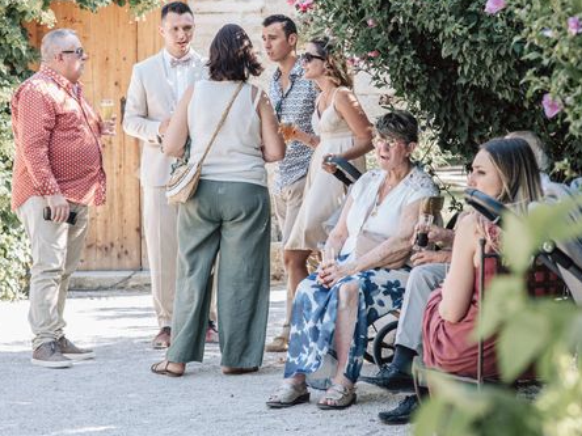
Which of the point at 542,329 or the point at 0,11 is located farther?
the point at 0,11

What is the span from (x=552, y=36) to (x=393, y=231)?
459 cm

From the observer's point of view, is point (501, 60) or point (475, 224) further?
point (501, 60)

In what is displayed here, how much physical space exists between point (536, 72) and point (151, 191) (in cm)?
427

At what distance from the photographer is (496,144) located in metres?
8.52

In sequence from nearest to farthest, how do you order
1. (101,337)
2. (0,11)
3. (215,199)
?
1. (215,199)
2. (101,337)
3. (0,11)

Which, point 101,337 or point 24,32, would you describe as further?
point 24,32

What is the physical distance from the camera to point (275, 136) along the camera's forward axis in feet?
40.4

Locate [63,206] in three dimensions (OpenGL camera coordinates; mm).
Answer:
(-1303, 67, -12961)

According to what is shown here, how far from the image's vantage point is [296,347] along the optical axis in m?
11.0

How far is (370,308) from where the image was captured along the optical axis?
10815mm

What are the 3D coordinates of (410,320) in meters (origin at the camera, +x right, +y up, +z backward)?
(0.53, -0.45, -10.07)

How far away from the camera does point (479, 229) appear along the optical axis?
327 inches

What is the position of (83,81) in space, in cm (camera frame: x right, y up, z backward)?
(-188, 124, -2050)

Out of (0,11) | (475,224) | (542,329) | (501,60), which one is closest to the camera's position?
(542,329)

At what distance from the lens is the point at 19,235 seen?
20.0m

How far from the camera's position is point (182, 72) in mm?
14047

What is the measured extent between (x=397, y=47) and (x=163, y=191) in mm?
2900

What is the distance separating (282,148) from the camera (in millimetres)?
12340

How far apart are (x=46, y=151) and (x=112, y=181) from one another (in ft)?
26.4

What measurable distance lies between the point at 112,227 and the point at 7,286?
1.51m

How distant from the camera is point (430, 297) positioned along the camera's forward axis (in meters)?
9.32

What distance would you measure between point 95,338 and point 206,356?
6.27 feet
